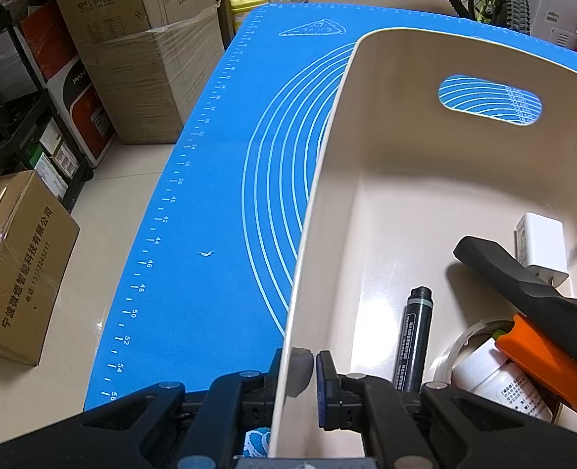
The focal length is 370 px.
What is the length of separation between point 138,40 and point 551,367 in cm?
92.5

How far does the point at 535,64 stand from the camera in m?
0.19

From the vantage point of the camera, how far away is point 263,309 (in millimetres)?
229

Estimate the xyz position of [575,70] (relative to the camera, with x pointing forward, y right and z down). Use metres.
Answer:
(0.392, 0.424, -0.265)

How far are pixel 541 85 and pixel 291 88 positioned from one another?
0.788 feet

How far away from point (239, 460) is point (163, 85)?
0.94 meters

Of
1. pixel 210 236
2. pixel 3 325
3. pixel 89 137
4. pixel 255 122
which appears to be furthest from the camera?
pixel 89 137

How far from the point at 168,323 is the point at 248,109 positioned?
8.64 inches

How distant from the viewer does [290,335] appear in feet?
0.32

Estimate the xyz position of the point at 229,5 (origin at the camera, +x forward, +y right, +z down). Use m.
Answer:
(1.123, -0.217, -0.818)

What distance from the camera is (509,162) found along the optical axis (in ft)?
0.82

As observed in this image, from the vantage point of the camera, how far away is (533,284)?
162mm

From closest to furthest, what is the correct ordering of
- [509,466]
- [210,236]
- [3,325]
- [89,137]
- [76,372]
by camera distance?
1. [509,466]
2. [210,236]
3. [3,325]
4. [76,372]
5. [89,137]

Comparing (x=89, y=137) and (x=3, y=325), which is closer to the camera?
(x=3, y=325)

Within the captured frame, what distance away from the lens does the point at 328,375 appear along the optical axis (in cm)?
10.4

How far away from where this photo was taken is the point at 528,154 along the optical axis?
0.788ft

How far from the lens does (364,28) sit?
436mm

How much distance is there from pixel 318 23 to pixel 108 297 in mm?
686

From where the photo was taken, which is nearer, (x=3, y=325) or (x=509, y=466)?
(x=509, y=466)

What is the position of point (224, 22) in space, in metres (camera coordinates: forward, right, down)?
(1.101, -0.222, -0.729)

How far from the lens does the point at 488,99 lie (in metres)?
0.34

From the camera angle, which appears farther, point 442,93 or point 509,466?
point 442,93

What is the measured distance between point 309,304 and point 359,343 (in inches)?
3.90
